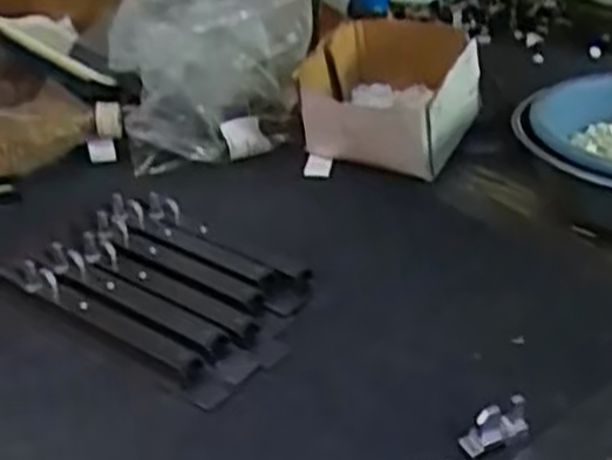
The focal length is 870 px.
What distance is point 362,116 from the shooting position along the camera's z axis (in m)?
0.749

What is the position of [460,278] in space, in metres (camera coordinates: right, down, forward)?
(0.110, 0.035, 0.616)

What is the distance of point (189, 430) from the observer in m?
0.482

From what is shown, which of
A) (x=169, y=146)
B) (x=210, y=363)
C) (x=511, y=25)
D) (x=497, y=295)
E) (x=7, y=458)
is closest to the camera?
(x=7, y=458)

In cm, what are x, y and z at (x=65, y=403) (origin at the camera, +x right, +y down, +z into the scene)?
(-13.5, 9.7, 50.2)

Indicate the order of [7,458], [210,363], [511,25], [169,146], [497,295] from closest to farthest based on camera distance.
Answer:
[7,458], [210,363], [497,295], [169,146], [511,25]

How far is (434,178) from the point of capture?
0.752 m

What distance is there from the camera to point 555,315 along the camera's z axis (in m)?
0.563

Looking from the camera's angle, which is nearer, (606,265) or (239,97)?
(606,265)

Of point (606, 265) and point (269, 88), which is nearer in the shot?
point (606, 265)

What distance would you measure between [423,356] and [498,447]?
0.090 meters

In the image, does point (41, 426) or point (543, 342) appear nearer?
point (41, 426)

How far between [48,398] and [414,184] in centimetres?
36.5

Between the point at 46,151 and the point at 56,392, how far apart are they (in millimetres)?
296

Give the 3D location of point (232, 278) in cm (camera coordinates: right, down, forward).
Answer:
(-4.9, 3.3, 59.3)

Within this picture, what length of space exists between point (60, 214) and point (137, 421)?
26.6 cm

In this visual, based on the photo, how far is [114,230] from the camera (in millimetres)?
640

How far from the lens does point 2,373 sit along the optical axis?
519mm

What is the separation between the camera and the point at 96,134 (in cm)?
77.9

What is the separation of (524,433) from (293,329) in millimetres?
166

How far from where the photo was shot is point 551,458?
459 millimetres

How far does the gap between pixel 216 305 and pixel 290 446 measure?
0.403ft

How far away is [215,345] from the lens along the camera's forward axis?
0.532m
